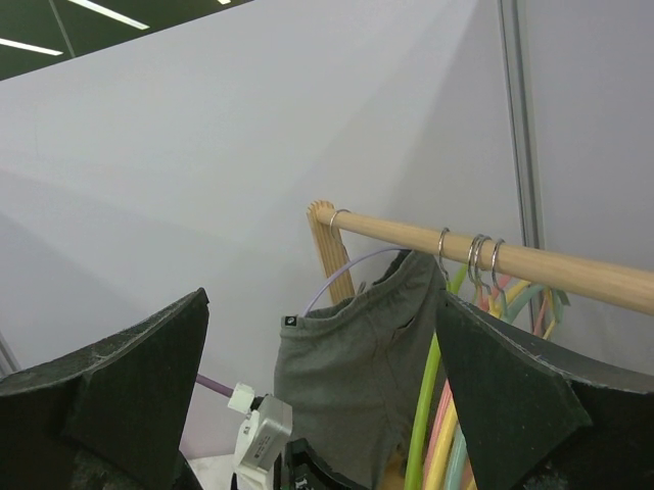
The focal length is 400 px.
Can you tell how far pixel (568, 214) is from the camera?
A: 66.9 centimetres
B: 100.4 centimetres
C: 44.5 centimetres
A
Is pixel (372, 375) less than 29 centimetres away from where the picture was taken?
A: No
B: Yes
A
what depth is pixel (204, 162) at
A: 313.7 centimetres
B: 37.7 centimetres
C: 154.8 centimetres
D: 76.4 centimetres
D
Which is at a greater distance from the camera, pixel (387, 90) or pixel (282, 472)?
A: pixel (282, 472)
B: pixel (387, 90)
B
Compute the depth of pixel (305, 57) in camera coordinates.
A: 69.2 centimetres
B: 117.1 centimetres
A
